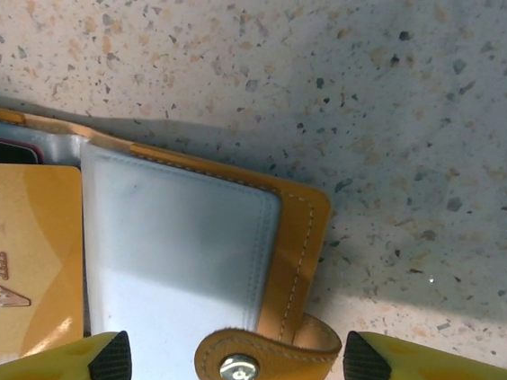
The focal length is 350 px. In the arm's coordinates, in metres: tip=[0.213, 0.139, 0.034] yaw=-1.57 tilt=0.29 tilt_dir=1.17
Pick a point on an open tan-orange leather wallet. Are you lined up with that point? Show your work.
Open tan-orange leather wallet: at (303, 251)
Spot straight below the gripper: (237, 349)
Offset right in the picture ≈ 0.014 m
Offset up in the picture ≈ 0.023 m
Picture right, in the arm's axes = (cos(yaw), sin(yaw)) = (cos(-1.57), sin(-1.57)) = (0.001, -1.000)
Picture up, in the arm's axes = (-sin(yaw), cos(yaw)) = (1.000, 0.001)
Move = offset right * picture right + offset up * picture up = 0.014 * (0.001, -1.000) + 0.023 * (1.000, 0.001) = (0.023, -0.014) m
Target = tip + move = (0.213, 0.139) + (0.023, -0.014) = (0.236, 0.125) m
Length of the move = sqrt(0.023^2 + (-0.014)^2) = 0.027 m
Lined up (within 0.02 m)? 0.027 >= 0.02, so no
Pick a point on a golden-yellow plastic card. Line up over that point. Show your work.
Golden-yellow plastic card: at (11, 269)
Spot straight below the gripper: (237, 349)
Offset right in the picture ≈ -0.077 m
Offset up in the picture ≈ 0.011 m
Picture right, in the arm's axes = (cos(yaw), sin(yaw)) = (cos(-1.57), sin(-1.57)) = (0.001, -1.000)
Picture up, in the arm's axes = (-sin(yaw), cos(yaw)) = (1.000, 0.001)
Move = offset right * picture right + offset up * picture up = -0.077 * (0.001, -1.000) + 0.011 * (1.000, 0.001) = (0.011, 0.077) m
Target = tip + move = (0.213, 0.139) + (0.011, 0.077) = (0.224, 0.216) m
Length of the move = sqrt(0.011^2 + 0.077^2) = 0.078 m
Lined up before the move (within 0.02 m)? 0.078 >= 0.02, so no
